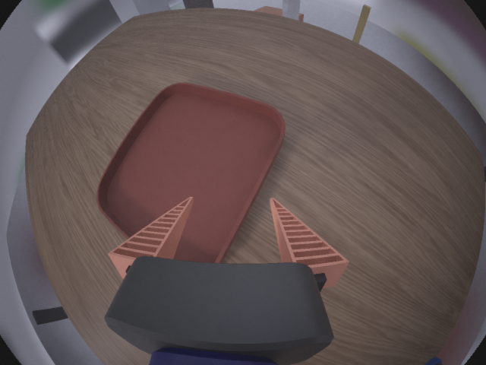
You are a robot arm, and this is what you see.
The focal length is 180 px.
Q1. Estimate the distance from the camera to the tray at (194, 162). Roughly is fine.
A1. 23 centimetres

Q2. To line the hand up with the tray at (194, 162), how far left or right, and how far up or down? Roughly is fine.
A2. 5 centimetres to the left; 2 centimetres up

Q3. The spot at (270, 52) sideways from the fingers: how far? Roughly is fine.
A3. 7 centimetres to the right

Q4. What up/down adjustment of the end effector, in its own frame, centers it on the spot at (270, 52)? Roughly is fine.
A4. 21 centimetres up

Q5. How far left/right must the TCP travel to sit in line with the spot at (163, 175)? Roughly is fine.
A5. 10 centimetres to the left

Q6. Identify whether the spot at (185, 65) is left or right of the gripper in the image.
A6. Left

Q7. To aim straight at the spot at (185, 65), how far up or down in the tool frame should the gripper travel? Roughly is fine.
A7. 19 centimetres up

Q8. Estimate the distance from the camera to the spot at (270, 52). Roughly is fine.
A8. 30 centimetres

